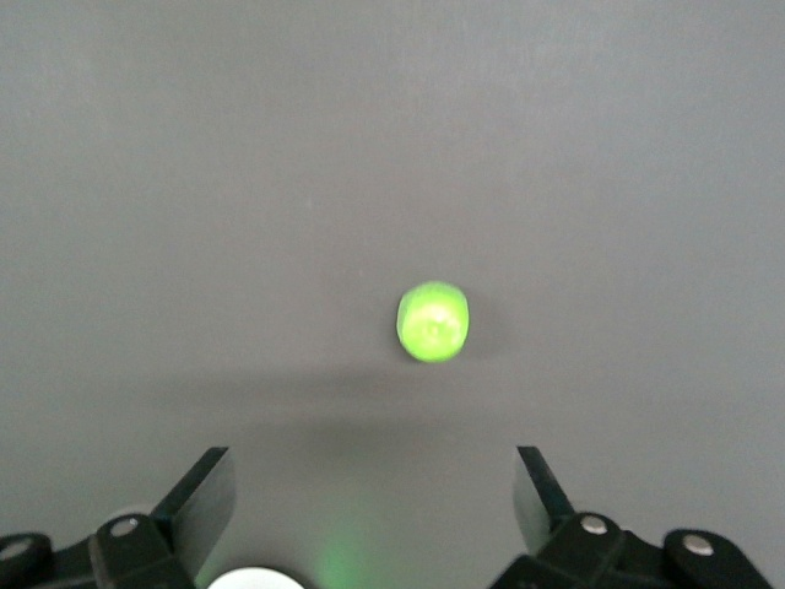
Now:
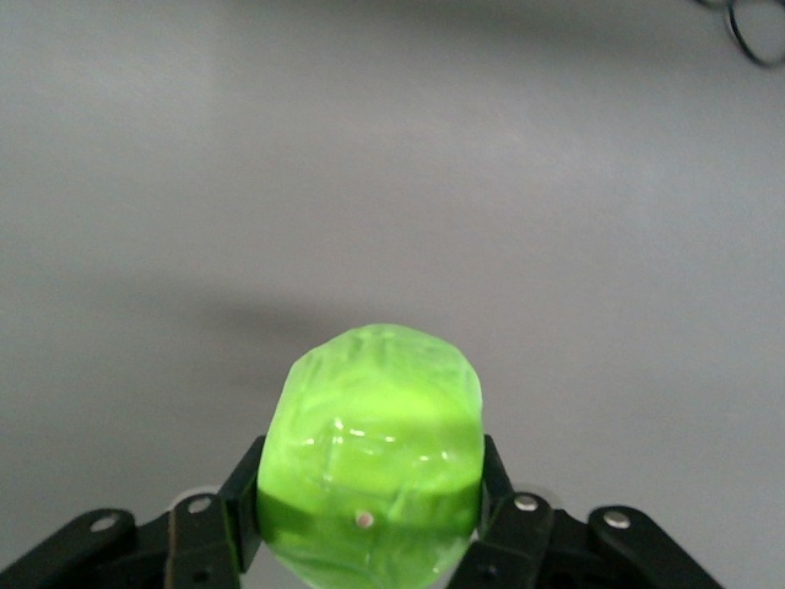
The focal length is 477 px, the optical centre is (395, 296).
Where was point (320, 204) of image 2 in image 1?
[206, 59]
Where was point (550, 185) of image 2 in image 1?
out of view
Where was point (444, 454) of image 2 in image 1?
moved
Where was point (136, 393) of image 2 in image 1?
[75, 304]
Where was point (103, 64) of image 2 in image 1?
out of view
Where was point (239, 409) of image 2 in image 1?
[178, 297]
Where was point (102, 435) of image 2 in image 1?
[52, 357]
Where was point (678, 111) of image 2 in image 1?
out of view
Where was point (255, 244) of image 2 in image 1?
[153, 118]
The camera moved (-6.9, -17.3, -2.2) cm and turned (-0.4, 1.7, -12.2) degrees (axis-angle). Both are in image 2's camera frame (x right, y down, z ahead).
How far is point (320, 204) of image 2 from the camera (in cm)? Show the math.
Same point in image 1: (206, 59)
Lens distortion: small
Without the rotation = (206, 59) rotated by (0.4, -1.7, 12.2) degrees = (245, 16)
Parallax in y = 16 − 204 = -188 px
Pixels from centre = 16 − 296 = -280 px
Depth = (focal length × move down − pixels from centre × move ahead) / parallax = (477 × (-17.3) − (-280) × (-2.2)) / (-188) = (-8252.1 − 616) / (-188) = -8868.1 / (-188) = 47.2 cm
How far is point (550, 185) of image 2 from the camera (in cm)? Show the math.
Same point in image 1: out of view, so can't triangulate
Depth ≈ 45.0 cm
